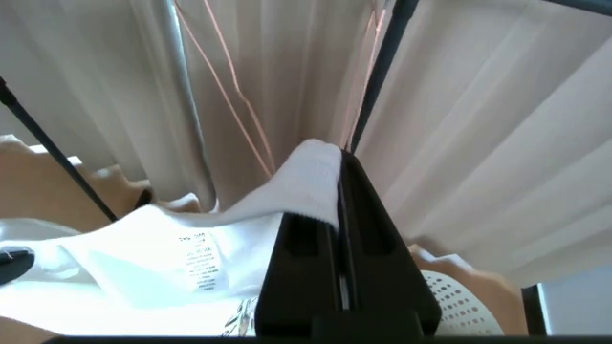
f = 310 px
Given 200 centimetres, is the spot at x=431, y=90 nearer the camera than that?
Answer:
Yes.
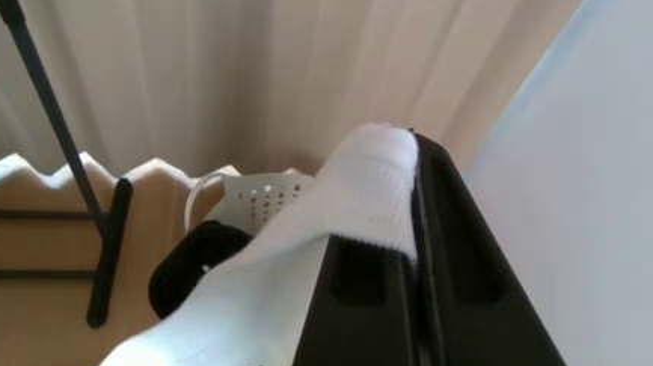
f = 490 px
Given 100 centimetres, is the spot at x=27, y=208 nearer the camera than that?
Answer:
No.
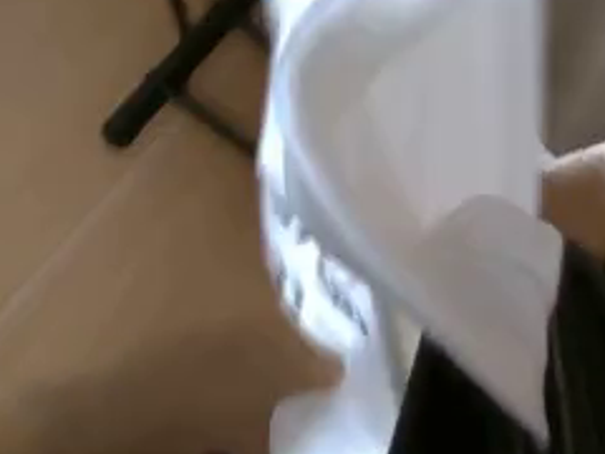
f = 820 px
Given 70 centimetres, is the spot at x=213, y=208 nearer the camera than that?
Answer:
No.
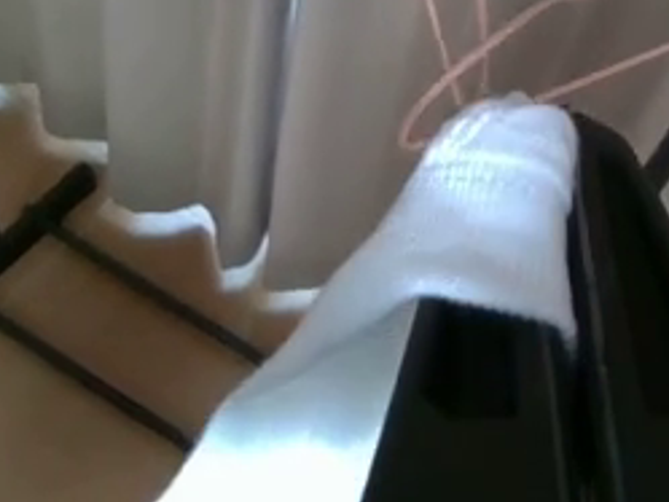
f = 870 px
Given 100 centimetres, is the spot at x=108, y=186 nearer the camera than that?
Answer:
No.
